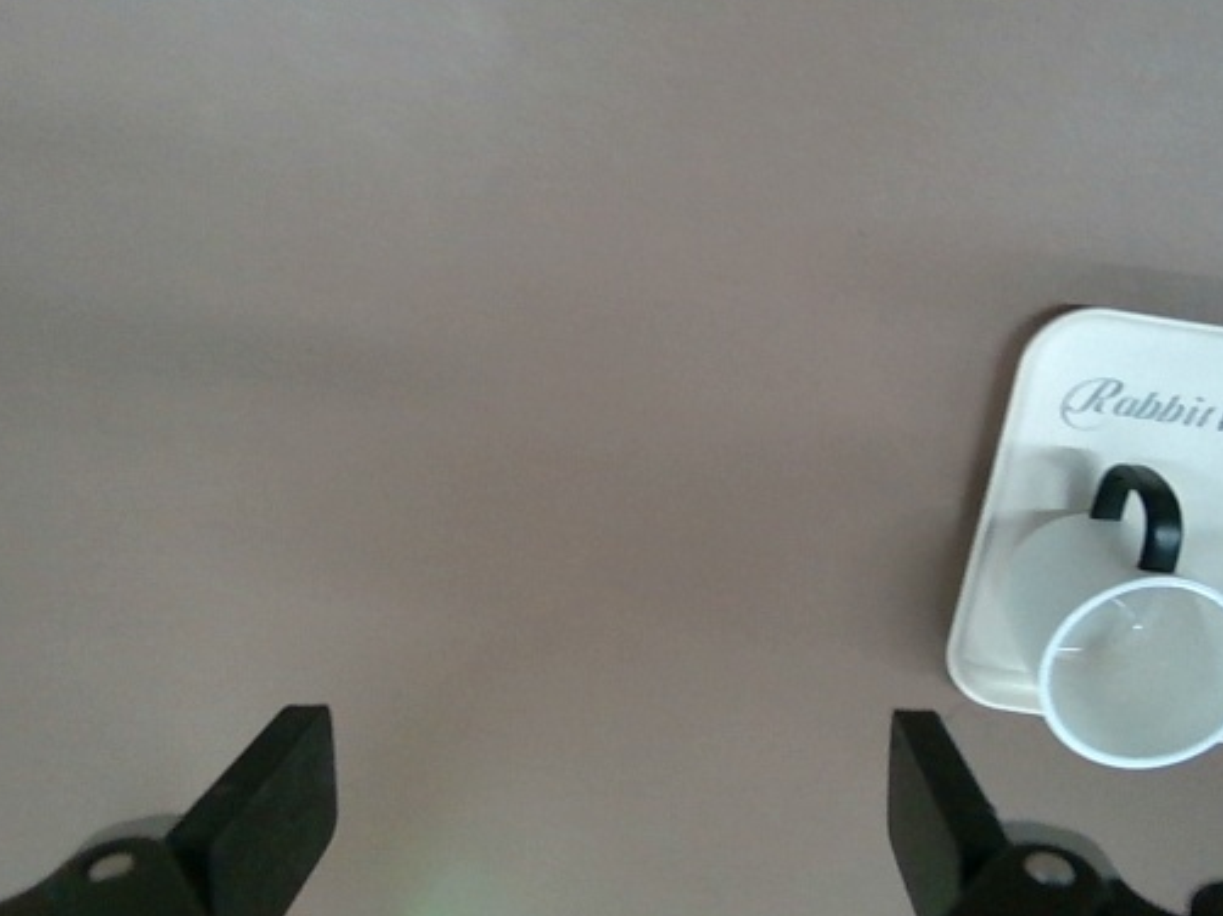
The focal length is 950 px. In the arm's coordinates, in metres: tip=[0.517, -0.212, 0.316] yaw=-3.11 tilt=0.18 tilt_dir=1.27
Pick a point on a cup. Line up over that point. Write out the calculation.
Cup: pixel (1148, 668)
Where the gripper would land: (686, 363)
Error right in the image: about 0.232 m
Error up in the image: about -0.153 m
Image right, in the arm's axes = (cos(yaw), sin(yaw)) = (cos(-3.11), sin(-3.11)) = (-1.000, -0.032)
Image up, in the arm's axes = (-sin(yaw), cos(yaw)) = (0.032, -1.000)
Move = error right * image right + error up * image up = 0.232 * (-1.000, -0.032) + (-0.153) * (0.032, -1.000) = (-0.237, 0.146) m
New position = tip + move = (0.517, -0.212) + (-0.237, 0.146) = (0.280, -0.066) m
Length of the move = sqrt((-0.237)^2 + 0.146^2) = 0.278 m
Lined up before moving (within 0.02 m)? 0.278 >= 0.02, so no
